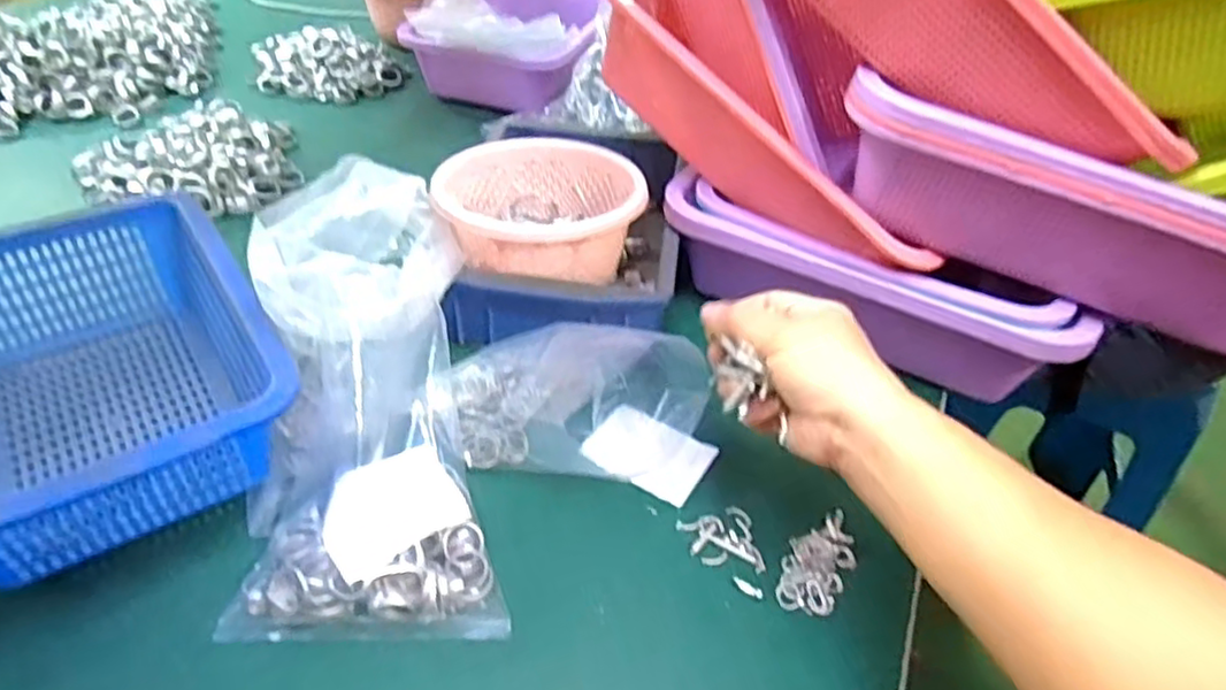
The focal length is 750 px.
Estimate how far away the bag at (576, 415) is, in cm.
47.5
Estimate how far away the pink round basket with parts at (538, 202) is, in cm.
55.8
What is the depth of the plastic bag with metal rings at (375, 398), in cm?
43.1
